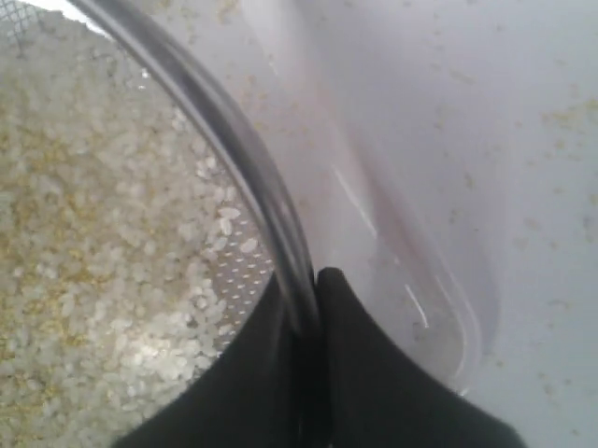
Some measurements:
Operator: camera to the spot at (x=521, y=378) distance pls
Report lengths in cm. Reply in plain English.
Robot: The spot at (x=521, y=378) lies at roughly 16.2 centimeters from the camera.
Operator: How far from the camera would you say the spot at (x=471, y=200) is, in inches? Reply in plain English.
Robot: The distance from the camera to the spot at (x=471, y=200) is 6.2 inches.
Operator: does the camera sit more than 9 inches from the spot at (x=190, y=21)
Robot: No.
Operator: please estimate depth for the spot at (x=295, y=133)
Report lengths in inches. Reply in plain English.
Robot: The spot at (x=295, y=133) sits 6.3 inches from the camera.
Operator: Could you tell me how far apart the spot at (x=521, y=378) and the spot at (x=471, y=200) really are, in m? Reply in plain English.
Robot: The distance from the spot at (x=521, y=378) to the spot at (x=471, y=200) is 0.065 meters.
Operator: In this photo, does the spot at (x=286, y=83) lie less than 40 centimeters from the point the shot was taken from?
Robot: Yes.
